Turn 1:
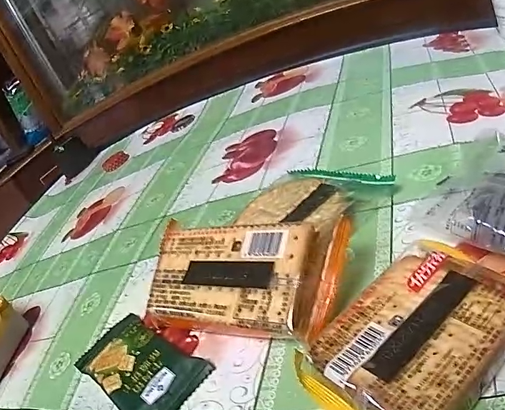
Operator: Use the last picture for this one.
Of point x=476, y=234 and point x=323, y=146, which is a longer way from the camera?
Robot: point x=323, y=146
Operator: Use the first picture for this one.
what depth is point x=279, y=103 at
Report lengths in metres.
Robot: 0.495
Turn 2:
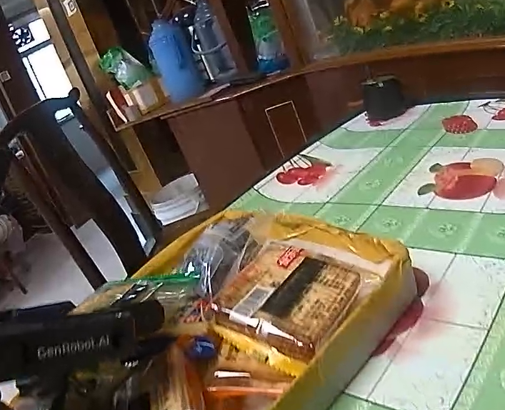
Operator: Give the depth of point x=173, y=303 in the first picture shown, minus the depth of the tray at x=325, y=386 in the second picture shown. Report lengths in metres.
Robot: 0.033
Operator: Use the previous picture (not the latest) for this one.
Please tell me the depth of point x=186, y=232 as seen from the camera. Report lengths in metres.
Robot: 0.259
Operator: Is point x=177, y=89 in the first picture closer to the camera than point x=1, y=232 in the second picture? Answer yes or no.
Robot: yes
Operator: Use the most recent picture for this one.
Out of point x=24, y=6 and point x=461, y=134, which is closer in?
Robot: point x=461, y=134
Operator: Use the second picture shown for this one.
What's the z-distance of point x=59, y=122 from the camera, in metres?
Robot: 1.046
